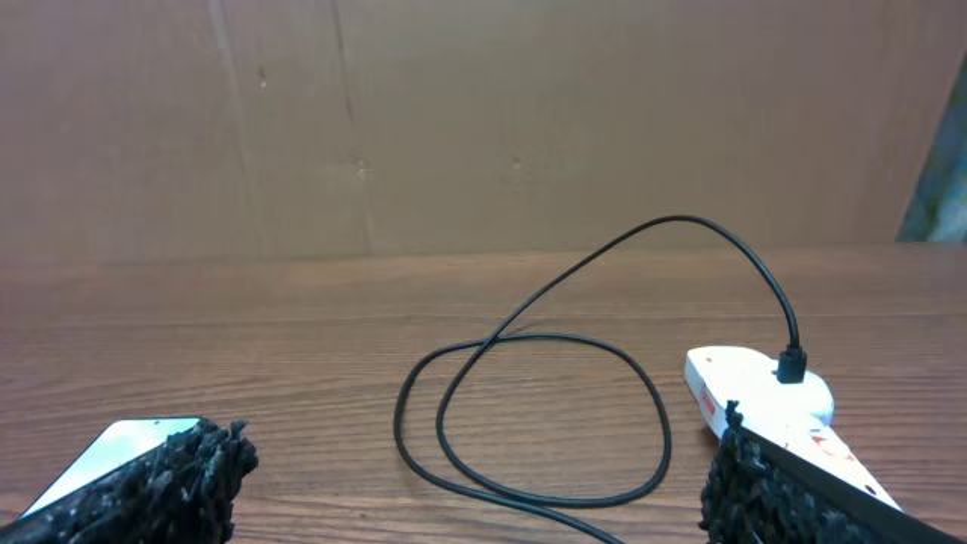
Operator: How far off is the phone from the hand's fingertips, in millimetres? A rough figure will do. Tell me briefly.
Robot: 371 mm away.
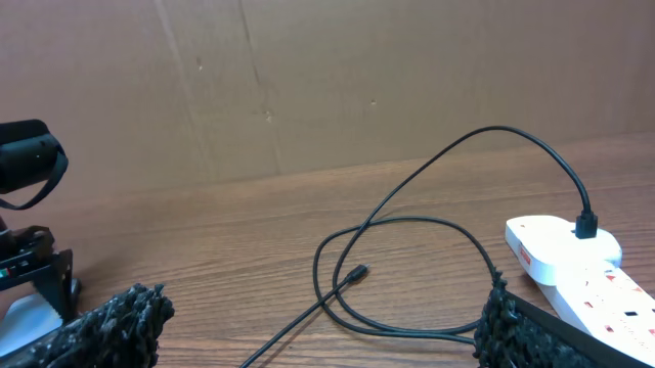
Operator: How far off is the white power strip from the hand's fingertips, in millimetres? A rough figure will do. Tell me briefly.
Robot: 274 mm away.
